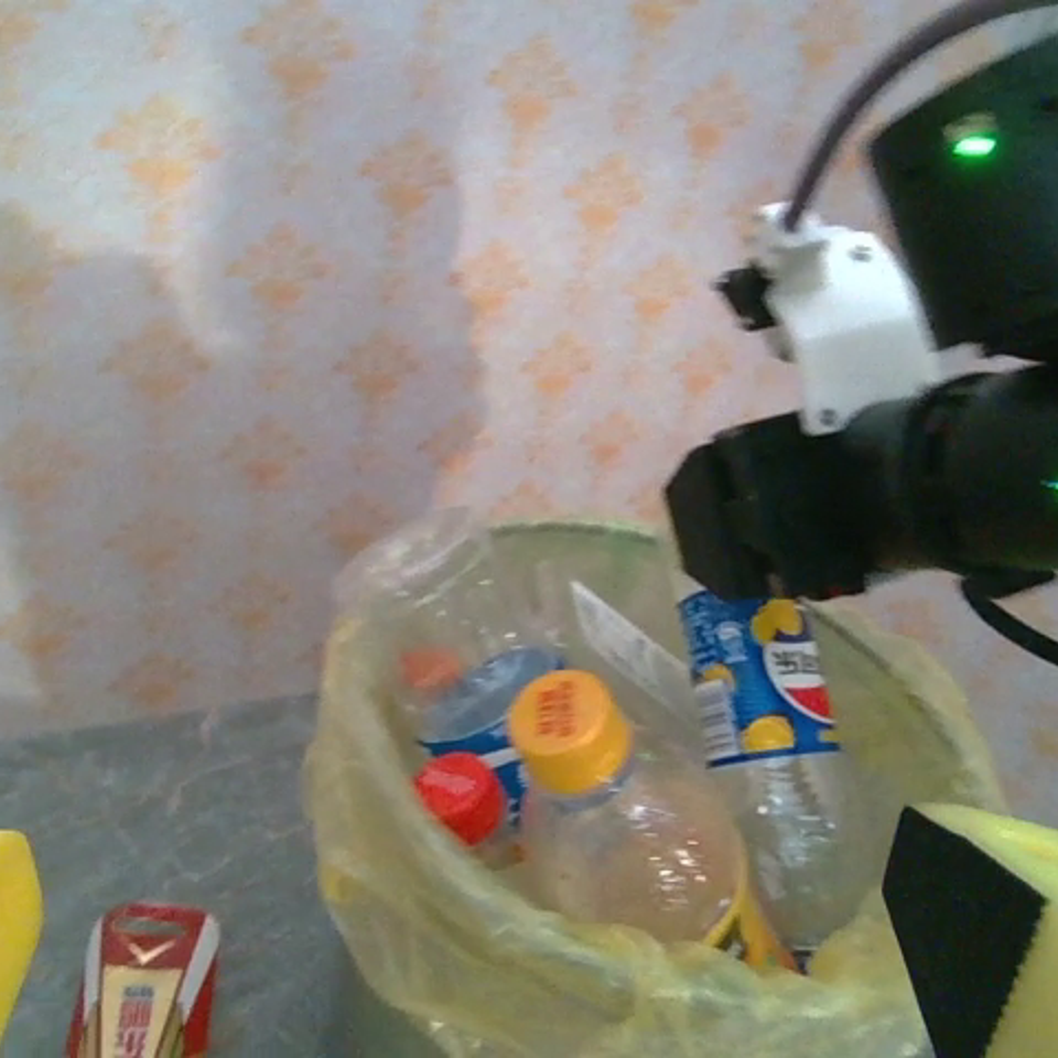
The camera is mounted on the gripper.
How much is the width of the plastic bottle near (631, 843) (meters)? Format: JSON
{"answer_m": 0.066}
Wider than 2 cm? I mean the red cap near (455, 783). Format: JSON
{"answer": true}
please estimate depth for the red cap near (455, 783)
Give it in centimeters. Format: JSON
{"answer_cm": 28.9}
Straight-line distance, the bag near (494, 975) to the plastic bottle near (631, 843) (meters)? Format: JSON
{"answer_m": 0.062}
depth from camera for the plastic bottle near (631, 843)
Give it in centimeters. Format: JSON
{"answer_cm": 25.3}
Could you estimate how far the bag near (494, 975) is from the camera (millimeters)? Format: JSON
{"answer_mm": 266}
